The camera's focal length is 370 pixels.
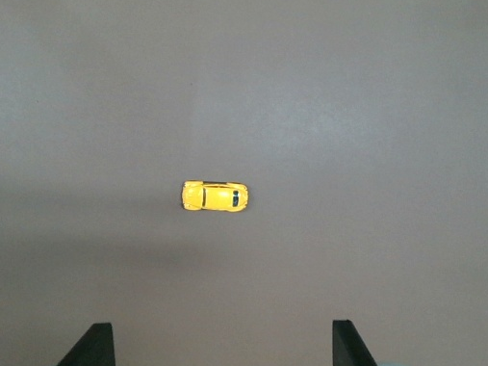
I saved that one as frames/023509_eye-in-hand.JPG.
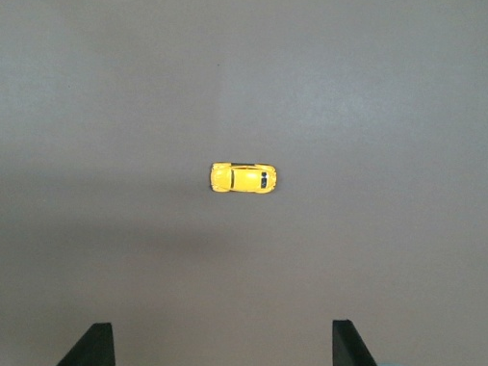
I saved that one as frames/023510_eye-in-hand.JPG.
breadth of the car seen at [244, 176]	4.2 centimeters
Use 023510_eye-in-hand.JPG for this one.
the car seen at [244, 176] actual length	10.5 centimeters
